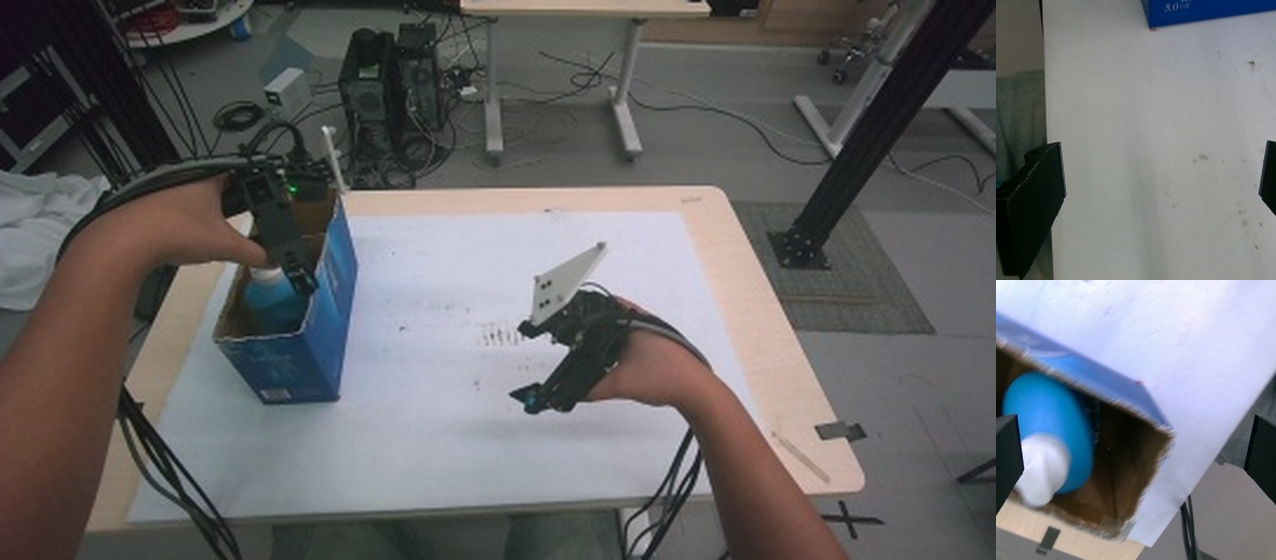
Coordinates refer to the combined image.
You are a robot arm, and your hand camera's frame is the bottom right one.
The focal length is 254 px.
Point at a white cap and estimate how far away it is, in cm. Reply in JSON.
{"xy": [1044, 468], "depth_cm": 12.8}
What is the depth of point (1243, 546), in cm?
126.4
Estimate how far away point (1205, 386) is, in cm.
32.8
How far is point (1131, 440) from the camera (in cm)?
26.7
